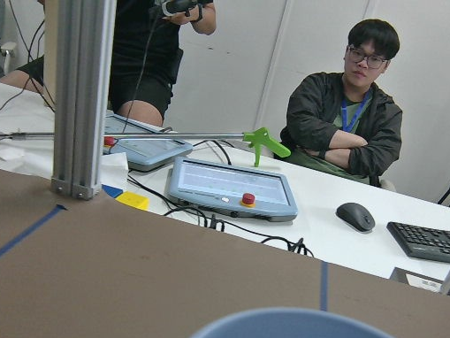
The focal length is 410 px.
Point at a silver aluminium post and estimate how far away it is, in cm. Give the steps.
Pixel: (85, 31)
Opposite edges: (55, 98), (106, 100)
Apparent span = sqrt((106 - 55)^2 + (100 - 98)^2) = 51 px
True span: about 6.6 cm
Depth = focal length * true span / apparent span = 410 * 6.6 / 51 = 53.1 cm
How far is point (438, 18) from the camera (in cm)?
217.8
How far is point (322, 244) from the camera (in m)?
0.898
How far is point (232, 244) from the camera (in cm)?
61.7
